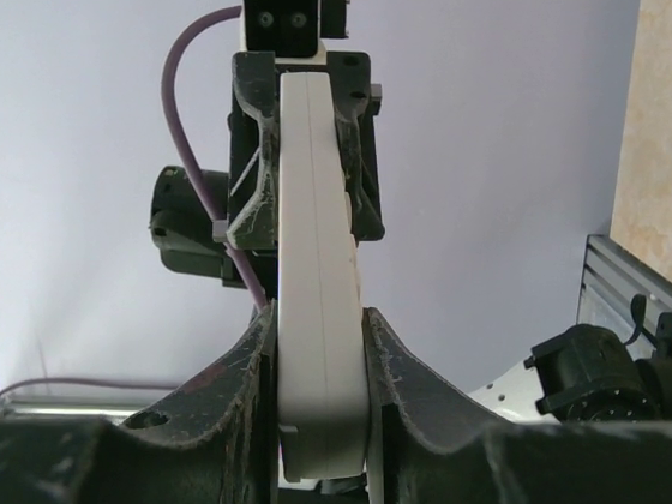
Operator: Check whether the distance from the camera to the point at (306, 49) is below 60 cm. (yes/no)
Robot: yes
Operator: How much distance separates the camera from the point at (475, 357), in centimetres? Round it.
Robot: 79
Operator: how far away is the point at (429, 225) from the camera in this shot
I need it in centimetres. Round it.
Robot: 72
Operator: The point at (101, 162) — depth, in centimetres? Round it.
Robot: 73
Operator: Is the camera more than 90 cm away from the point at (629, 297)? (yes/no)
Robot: no
